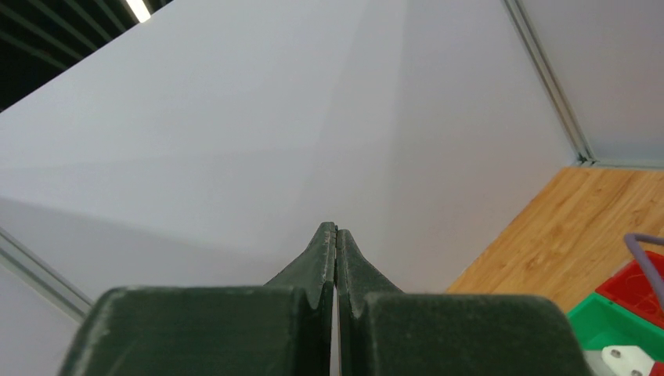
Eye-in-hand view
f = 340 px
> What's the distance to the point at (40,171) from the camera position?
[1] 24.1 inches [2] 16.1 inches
[1] 24.1 inches
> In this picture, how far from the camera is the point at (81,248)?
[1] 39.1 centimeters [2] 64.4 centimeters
[2] 64.4 centimeters
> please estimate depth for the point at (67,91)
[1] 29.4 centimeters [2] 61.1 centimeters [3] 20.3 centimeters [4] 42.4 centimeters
[2] 61.1 centimeters
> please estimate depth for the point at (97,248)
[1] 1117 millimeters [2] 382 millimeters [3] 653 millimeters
[3] 653 millimeters
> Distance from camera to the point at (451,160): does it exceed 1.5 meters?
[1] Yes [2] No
[2] No
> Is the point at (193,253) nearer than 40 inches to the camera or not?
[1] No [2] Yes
[2] Yes
